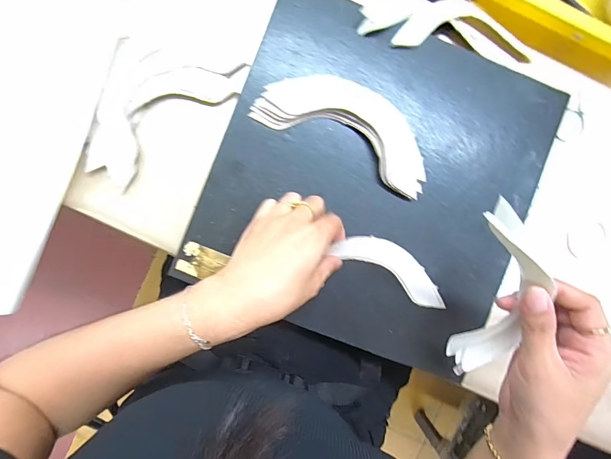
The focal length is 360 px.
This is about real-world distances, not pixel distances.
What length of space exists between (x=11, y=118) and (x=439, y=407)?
1.224m

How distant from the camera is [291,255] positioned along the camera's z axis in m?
0.271

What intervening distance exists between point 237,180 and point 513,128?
0.897ft

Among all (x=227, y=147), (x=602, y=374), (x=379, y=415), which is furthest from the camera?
(x=379, y=415)

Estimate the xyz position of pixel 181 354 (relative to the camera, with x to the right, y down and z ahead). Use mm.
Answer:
(-93, 93, 266)

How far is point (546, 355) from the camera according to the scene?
9.89 inches

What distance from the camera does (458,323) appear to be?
36.1cm

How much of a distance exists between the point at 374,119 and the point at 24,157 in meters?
0.428

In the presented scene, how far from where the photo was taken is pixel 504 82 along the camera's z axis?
35.4cm

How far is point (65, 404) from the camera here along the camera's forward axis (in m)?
0.257

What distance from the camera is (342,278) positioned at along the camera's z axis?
0.356 meters

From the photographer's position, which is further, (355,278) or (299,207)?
(355,278)

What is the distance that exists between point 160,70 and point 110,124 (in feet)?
0.232

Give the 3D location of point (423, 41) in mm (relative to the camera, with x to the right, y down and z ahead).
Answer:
(111, -177, 345)

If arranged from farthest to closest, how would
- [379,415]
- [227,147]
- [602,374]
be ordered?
[379,415] → [227,147] → [602,374]

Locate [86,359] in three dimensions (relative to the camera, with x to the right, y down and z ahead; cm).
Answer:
(-16.3, 9.7, 26.3)

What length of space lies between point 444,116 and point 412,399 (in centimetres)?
102.7

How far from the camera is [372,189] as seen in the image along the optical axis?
0.349m

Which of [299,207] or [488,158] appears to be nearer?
[299,207]

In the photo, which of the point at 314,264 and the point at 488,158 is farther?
the point at 488,158

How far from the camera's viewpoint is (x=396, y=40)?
1.114 feet

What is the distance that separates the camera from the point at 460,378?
36.4 centimetres
